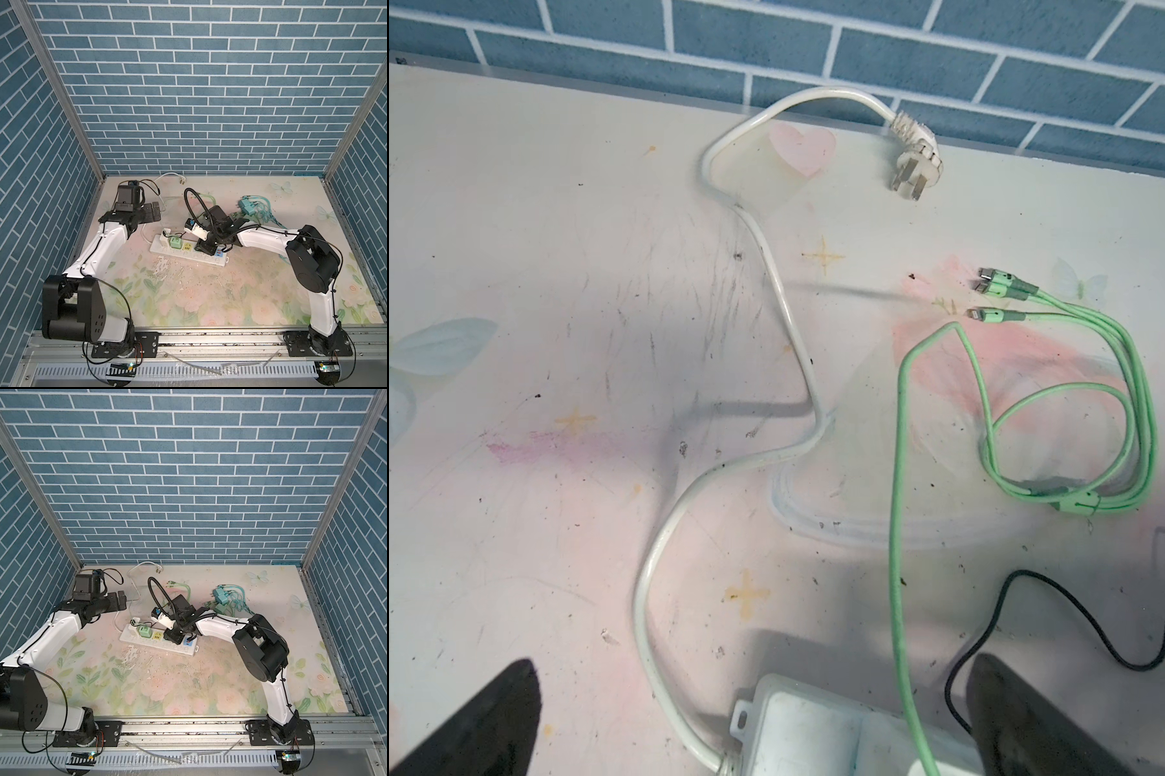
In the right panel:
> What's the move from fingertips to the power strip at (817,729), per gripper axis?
right 3.5 cm / down 13.4 cm / forward 6.7 cm
